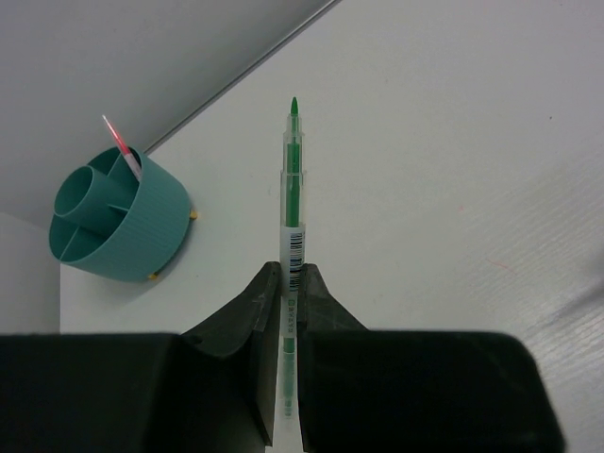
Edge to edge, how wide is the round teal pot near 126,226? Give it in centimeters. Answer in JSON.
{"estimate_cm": 14.8}

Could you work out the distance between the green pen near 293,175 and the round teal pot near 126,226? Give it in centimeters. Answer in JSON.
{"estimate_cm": 29.1}

